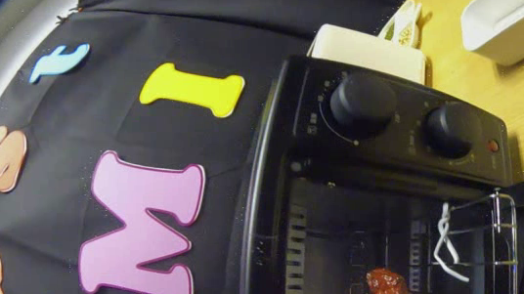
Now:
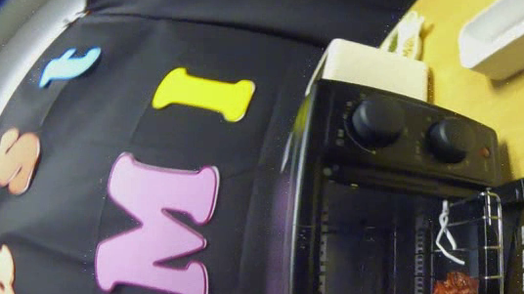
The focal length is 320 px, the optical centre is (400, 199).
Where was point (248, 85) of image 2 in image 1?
[238, 80]
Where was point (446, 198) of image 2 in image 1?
[446, 200]
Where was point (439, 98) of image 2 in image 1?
[438, 86]
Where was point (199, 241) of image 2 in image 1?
[184, 243]
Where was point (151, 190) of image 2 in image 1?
[135, 190]
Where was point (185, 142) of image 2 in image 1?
[171, 139]
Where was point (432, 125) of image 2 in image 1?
[430, 111]
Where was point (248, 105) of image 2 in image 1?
[237, 100]
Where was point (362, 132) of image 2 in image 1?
[341, 118]
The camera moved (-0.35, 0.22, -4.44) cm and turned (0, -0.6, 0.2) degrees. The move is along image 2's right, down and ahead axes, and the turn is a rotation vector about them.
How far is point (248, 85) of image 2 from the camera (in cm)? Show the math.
In image 1: (238, 80)
Lens distortion: too large to triangulate
Depth by eye ~ 85.4 cm
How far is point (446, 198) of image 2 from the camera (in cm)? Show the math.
In image 1: (446, 200)
Lens distortion: small
Corrected for the turn = (446, 200) rotated by (0, 0.6, -0.2) degrees = (449, 200)
Parallax in x = 449 - 446 = 3 px, too small to triangulate
Depth by eye ~ 24.5 cm
